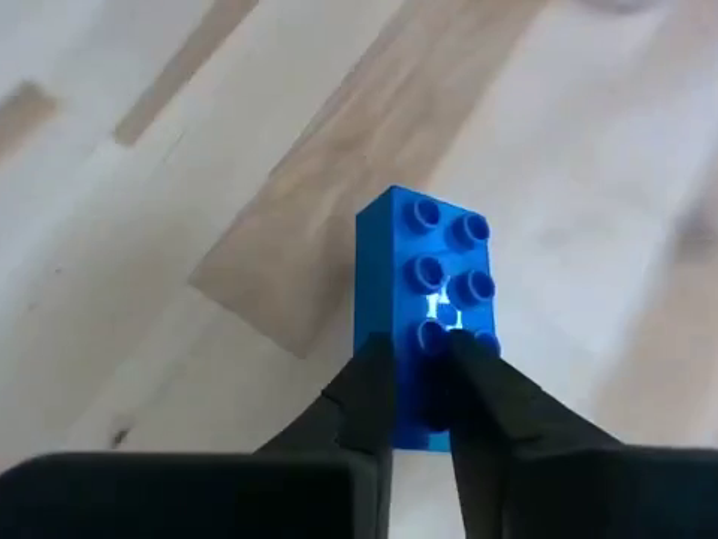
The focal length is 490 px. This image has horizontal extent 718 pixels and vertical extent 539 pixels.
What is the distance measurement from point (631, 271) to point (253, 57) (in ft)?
0.518

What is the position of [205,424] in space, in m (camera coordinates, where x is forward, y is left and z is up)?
(0.148, 0.047, -0.047)

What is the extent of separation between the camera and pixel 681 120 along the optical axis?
191 millimetres

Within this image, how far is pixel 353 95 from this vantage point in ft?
0.588

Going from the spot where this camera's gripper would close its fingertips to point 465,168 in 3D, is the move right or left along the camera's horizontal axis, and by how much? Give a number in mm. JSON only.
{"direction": "right", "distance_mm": 28}

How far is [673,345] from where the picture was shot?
169 mm

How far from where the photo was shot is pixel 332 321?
0.522ft

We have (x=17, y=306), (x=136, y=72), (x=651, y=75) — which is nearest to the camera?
(x=17, y=306)

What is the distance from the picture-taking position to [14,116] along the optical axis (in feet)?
0.539

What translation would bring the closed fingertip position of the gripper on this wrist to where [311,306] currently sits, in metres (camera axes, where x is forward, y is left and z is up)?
(0.050, 0.026, 0.007)

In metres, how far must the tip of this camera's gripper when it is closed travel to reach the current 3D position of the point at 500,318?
0.067

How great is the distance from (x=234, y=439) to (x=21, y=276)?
0.277 ft

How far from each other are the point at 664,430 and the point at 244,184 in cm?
16.4

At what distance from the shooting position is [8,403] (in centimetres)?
14.4

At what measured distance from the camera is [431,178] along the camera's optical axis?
0.572 ft

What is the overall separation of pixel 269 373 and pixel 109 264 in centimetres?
6.2

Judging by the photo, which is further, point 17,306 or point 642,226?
point 642,226

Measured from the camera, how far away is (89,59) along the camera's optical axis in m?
0.172

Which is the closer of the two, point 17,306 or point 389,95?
point 17,306

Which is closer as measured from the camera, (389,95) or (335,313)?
(335,313)

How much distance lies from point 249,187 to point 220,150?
1.7 centimetres

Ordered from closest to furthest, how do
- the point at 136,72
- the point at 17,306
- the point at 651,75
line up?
the point at 17,306, the point at 136,72, the point at 651,75

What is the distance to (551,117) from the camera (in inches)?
7.30

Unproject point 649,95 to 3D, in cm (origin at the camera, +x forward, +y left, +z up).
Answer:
(19.3, -11.6, 6.9)

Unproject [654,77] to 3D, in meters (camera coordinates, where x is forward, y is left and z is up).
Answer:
(0.195, -0.119, 0.078)

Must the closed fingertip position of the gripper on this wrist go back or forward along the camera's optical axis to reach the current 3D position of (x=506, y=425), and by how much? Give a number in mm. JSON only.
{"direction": "back", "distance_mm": 43}

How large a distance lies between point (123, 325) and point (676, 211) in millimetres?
199
